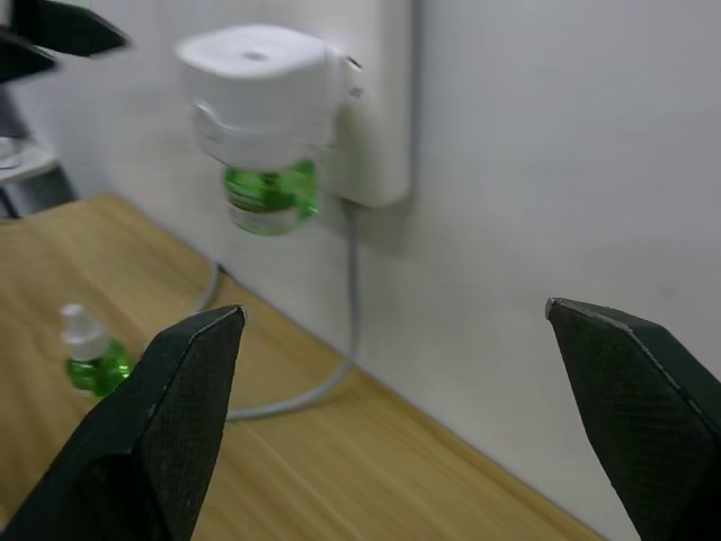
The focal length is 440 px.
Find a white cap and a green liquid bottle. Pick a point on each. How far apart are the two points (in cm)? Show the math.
White cap: at (86, 337), depth ≈ 33.8 cm
Green liquid bottle: at (98, 365), depth ≈ 35.6 cm
Difference in the image plane ≈ 2.6 cm
Depth difference = 35.6 − 33.8 = 1.8 cm
Straight-line distance = √(difference in the image plane² + depth difference²) = √(2.6² + 1.8²) = 3.2 cm
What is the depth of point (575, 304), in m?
0.096
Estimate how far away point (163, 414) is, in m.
0.062
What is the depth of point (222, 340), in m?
0.088
